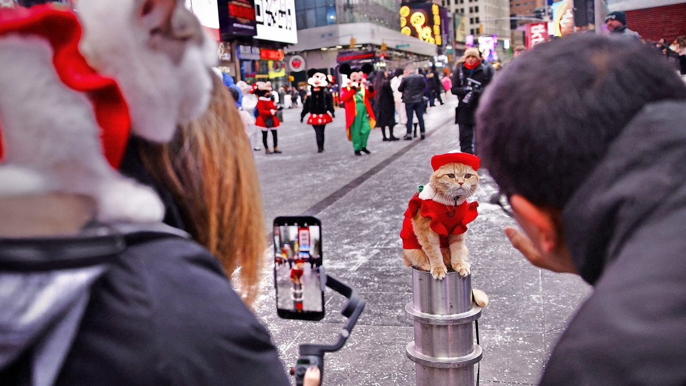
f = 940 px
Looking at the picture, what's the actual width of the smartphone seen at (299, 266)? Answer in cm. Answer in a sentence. For the smartphone seen at (299, 266), the width is 7.1 centimetres.
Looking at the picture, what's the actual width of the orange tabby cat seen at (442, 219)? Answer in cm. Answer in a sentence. For the orange tabby cat seen at (442, 219), the width is 15.6 centimetres.
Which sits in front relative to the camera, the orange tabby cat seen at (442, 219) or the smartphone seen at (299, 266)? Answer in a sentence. When the orange tabby cat seen at (442, 219) and the smartphone seen at (299, 266) are compared by distance to the camera, the closer is the smartphone.
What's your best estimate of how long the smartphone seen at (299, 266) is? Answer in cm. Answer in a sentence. The longest side of the smartphone seen at (299, 266) is approximately 15.6 centimetres.
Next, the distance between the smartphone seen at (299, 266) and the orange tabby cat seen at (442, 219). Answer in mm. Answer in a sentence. In the real scene, the smartphone seen at (299, 266) and the orange tabby cat seen at (442, 219) are separated by 809 millimetres, point to point.
